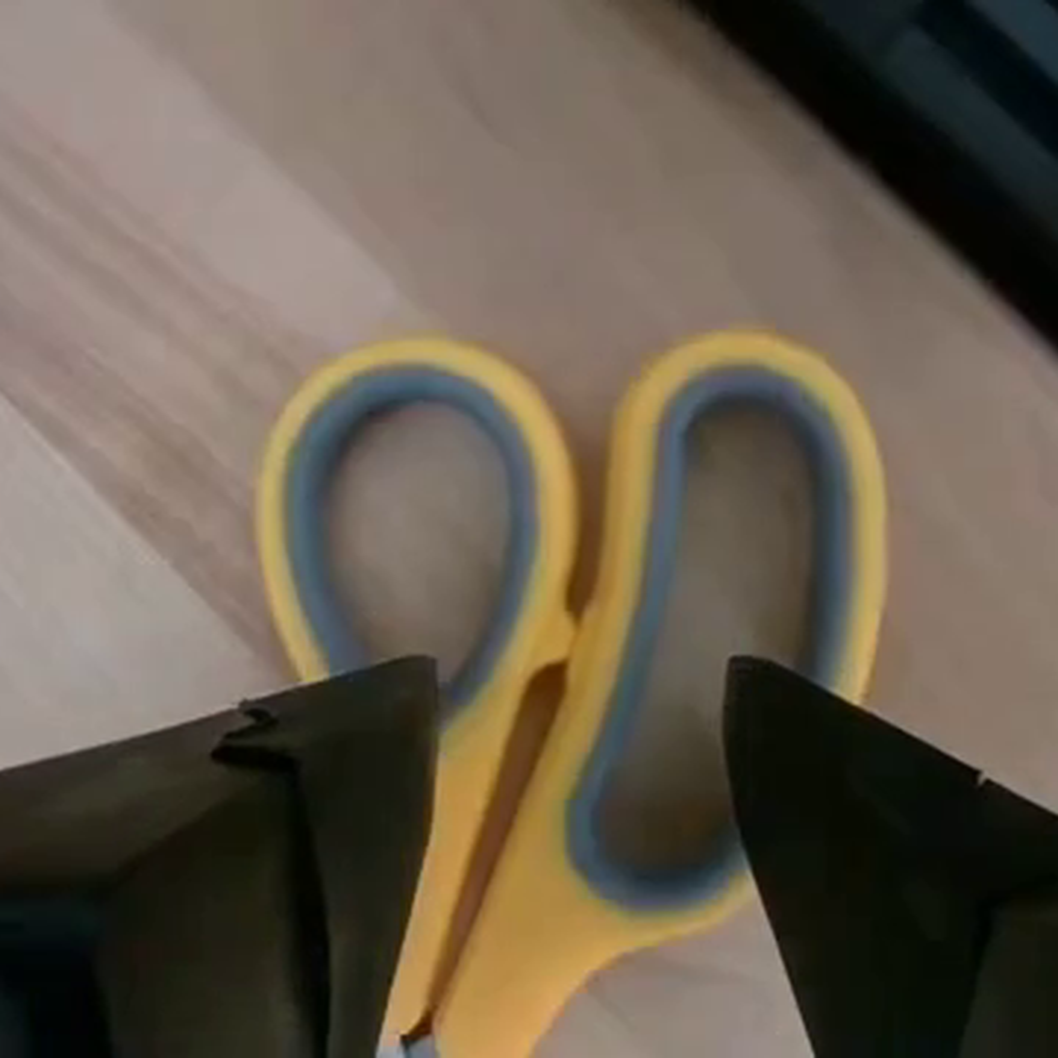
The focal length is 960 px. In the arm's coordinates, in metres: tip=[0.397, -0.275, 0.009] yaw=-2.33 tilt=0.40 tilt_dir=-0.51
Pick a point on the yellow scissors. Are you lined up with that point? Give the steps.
Yellow scissors: at (571, 636)
Going straight down, the gripper lands at: (591, 703)
Offset right in the picture ≈ -0.002 m
Offset up in the picture ≈ 0.008 m
Picture right, in the arm's axes = (cos(yaw), sin(yaw)) = (cos(-2.33), sin(-2.33)) = (-0.688, -0.725)
Picture up, in the arm's axes = (-sin(yaw), cos(yaw)) = (0.725, -0.688)
Move = offset right × picture right + offset up × picture up = -0.002 × (-0.688, -0.725) + 0.008 × (0.725, -0.688) = (0.007, -0.004) m
Target = tip + move = (0.397, -0.275) + (0.007, -0.004) = (0.404, -0.279) m
Distance to move = √(0.007² + (-0.004)²) = 0.008 m
Lined up (within 0.02 m)? 0.008 < 0.02, so yes
